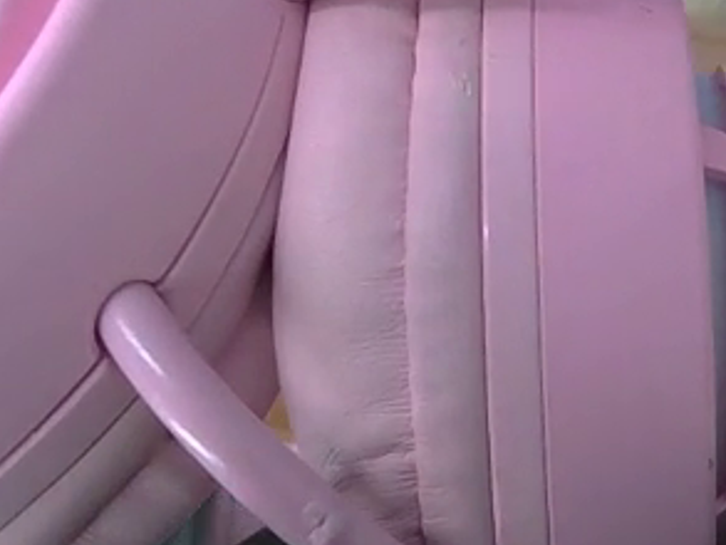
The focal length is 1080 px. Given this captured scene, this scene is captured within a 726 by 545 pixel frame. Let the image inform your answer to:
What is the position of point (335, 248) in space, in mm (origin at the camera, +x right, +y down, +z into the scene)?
(-2, -2, 98)

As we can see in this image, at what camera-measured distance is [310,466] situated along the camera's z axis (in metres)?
0.099

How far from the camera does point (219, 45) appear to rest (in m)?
0.099

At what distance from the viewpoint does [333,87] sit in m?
0.101

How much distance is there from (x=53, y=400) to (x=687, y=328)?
53mm

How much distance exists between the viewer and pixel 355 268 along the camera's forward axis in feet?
0.319

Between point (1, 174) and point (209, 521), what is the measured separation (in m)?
0.036

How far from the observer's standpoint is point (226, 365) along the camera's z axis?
0.102 metres

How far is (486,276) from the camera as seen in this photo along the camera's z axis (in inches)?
3.71

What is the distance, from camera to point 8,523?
98mm

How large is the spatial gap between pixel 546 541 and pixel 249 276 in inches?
1.40

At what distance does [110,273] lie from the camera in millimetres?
95

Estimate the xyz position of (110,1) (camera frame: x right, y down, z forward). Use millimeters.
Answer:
(-19, -22, 93)

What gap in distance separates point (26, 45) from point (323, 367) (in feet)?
0.117

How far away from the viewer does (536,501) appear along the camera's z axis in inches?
3.69

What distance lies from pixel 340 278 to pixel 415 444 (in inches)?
0.63

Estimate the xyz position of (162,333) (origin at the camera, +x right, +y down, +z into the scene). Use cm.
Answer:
(-1.5, 0.5, 9.3)

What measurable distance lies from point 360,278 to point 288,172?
12 millimetres
